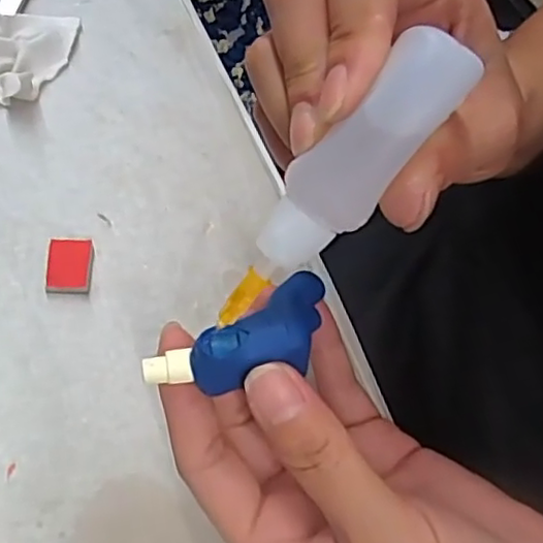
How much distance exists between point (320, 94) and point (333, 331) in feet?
0.31

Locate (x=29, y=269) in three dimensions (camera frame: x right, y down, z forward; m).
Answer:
(-0.101, 0.000, 0.257)

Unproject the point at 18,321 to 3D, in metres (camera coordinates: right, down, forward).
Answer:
(-0.101, 0.020, 0.247)

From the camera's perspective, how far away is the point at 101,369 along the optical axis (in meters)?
0.24

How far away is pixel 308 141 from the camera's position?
16.4 centimetres

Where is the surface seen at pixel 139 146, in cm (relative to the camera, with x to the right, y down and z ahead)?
(-6.2, -5.9, 29.3)

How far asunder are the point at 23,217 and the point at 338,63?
0.557ft

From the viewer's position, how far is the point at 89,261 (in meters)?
0.26

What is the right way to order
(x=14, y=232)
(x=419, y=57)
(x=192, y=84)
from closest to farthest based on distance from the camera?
(x=419, y=57), (x=14, y=232), (x=192, y=84)

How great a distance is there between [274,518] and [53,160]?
17.8cm

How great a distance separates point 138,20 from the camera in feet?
1.08

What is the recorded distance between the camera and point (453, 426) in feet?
1.11

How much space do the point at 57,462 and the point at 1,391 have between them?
34 mm

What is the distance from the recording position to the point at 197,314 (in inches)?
10.17

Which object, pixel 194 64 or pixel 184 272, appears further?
pixel 194 64

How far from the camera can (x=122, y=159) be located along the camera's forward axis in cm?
28.8

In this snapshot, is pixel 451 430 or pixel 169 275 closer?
pixel 169 275

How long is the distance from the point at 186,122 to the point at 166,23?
6.9 cm

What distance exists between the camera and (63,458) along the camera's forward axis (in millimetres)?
228

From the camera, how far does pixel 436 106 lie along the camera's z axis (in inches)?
5.79

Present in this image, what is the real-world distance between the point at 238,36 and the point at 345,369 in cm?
51.5

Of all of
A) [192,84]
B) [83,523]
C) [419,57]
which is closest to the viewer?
[419,57]

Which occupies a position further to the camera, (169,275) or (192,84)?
(192,84)
